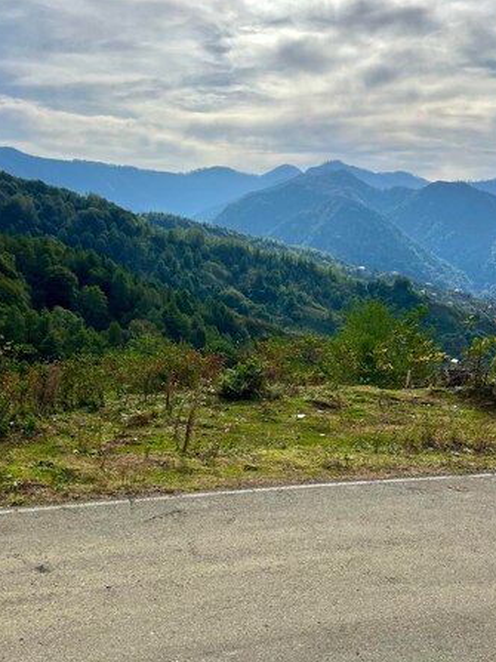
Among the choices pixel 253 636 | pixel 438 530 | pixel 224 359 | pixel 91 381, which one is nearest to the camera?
pixel 253 636

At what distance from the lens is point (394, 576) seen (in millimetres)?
7244

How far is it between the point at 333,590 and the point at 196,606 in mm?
1600

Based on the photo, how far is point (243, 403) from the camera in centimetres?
1595

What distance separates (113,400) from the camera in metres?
15.3

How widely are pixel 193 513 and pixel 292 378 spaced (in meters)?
10.7

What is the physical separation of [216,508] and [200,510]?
0.80 ft

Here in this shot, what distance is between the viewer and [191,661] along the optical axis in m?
5.52

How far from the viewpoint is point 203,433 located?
12.9 m

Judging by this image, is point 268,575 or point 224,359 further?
point 224,359

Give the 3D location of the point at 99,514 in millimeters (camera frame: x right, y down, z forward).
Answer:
(-2003, 2494, 8351)

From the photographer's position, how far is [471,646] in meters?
6.04

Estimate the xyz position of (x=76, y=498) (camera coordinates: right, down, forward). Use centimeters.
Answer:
(-245, 239, 881)

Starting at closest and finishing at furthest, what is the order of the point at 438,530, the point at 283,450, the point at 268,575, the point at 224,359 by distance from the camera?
the point at 268,575 < the point at 438,530 < the point at 283,450 < the point at 224,359

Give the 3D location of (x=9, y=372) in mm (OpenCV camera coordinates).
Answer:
(-5423, 961, 14243)

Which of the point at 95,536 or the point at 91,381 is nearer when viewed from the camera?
the point at 95,536

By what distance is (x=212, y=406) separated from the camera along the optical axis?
15551mm

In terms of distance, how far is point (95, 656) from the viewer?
548 centimetres

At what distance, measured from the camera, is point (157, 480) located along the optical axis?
976cm

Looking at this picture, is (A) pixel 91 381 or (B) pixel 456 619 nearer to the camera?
(B) pixel 456 619

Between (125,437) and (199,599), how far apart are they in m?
6.20

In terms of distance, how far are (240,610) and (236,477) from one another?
3817mm

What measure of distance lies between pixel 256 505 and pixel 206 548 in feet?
5.08
